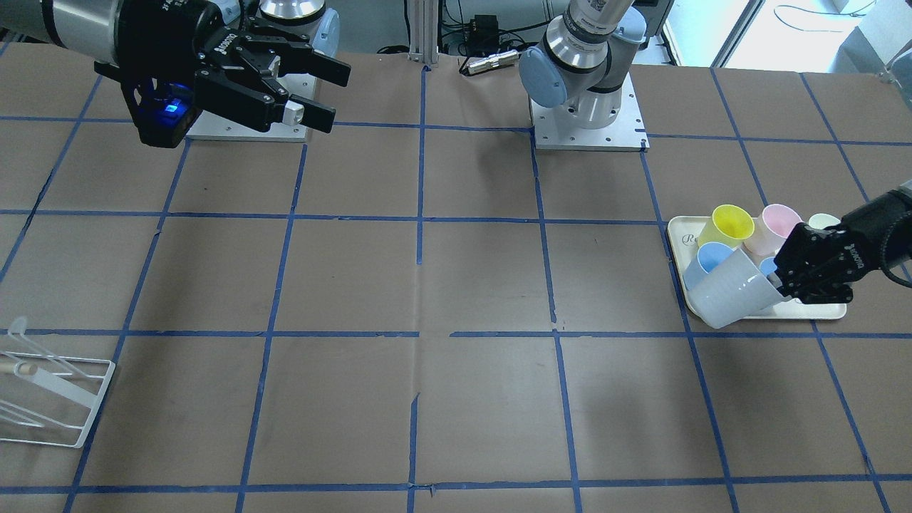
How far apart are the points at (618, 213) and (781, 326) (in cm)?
35.3
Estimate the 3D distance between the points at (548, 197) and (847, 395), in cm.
61.2
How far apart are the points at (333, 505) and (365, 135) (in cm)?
71.6
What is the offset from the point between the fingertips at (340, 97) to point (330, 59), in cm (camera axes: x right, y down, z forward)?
-1.4, -4.3, 2.0
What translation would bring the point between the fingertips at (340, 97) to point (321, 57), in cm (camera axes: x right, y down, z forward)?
-2.2, -4.5, 1.7
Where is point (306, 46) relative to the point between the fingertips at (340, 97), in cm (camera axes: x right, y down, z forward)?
-3.6, -5.4, 1.5
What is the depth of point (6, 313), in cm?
82.3
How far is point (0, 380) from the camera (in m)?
0.768
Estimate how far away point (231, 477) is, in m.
0.726
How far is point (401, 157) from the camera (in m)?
1.040
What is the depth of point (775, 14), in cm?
264.3
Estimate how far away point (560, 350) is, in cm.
84.8
